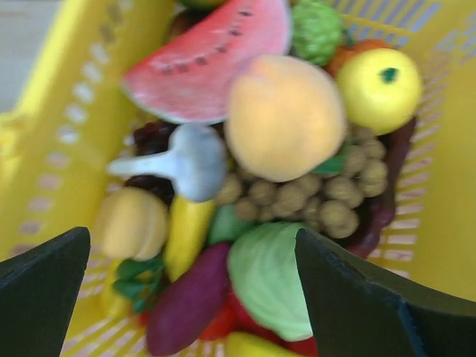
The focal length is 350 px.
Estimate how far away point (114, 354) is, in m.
0.27
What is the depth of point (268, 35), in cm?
28.0
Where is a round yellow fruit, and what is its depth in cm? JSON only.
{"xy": [380, 84], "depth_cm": 30.2}
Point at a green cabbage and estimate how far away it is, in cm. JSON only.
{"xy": [263, 270], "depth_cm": 25.6}
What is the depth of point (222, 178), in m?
0.26
